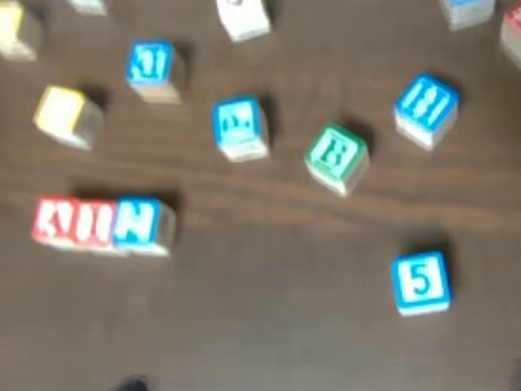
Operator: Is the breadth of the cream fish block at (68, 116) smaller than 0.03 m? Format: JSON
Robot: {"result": false}
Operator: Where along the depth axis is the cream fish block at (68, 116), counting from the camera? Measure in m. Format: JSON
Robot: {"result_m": 0.435}
